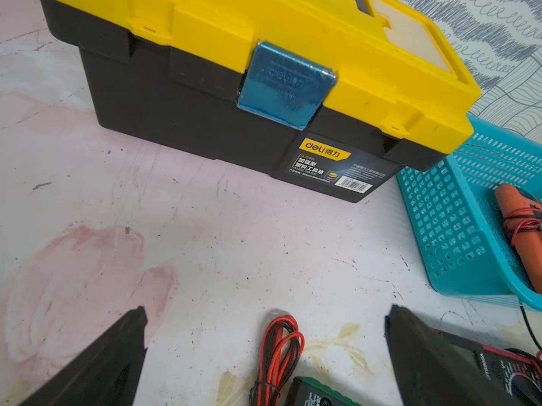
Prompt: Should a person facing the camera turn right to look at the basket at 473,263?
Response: no

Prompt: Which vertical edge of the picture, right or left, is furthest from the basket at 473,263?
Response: left

